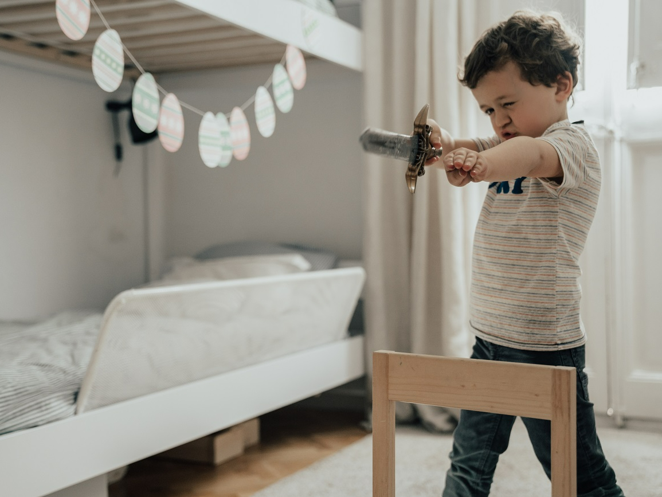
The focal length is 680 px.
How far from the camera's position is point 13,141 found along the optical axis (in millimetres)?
2166

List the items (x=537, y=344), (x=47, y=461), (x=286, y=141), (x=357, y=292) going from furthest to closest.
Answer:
(x=286, y=141)
(x=357, y=292)
(x=47, y=461)
(x=537, y=344)

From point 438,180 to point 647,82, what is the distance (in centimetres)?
70

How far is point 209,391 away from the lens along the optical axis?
163 cm

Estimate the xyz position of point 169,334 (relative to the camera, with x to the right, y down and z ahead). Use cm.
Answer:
(-34, 18, 145)

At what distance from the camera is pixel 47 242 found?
2.31m

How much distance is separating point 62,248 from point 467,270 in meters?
1.39

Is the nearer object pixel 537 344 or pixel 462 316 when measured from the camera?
pixel 537 344

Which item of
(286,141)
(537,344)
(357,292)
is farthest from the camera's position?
(286,141)

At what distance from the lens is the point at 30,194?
7.31 feet

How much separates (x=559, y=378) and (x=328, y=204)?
195cm

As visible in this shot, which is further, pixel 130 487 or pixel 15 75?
pixel 15 75

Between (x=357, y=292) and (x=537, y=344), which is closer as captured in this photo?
(x=537, y=344)

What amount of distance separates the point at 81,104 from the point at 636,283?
2015 mm

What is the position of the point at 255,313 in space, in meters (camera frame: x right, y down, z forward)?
(-0.19, 0.16, 1.71)

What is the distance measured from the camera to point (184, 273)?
7.23 feet

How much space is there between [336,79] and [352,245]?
636mm

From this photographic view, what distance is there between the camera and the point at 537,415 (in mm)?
737

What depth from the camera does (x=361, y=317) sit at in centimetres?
253

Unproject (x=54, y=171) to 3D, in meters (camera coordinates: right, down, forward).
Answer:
(-0.94, -0.26, 2.33)

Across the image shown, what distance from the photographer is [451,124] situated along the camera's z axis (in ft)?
7.18

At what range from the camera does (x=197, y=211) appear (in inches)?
112

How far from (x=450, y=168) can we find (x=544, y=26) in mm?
369
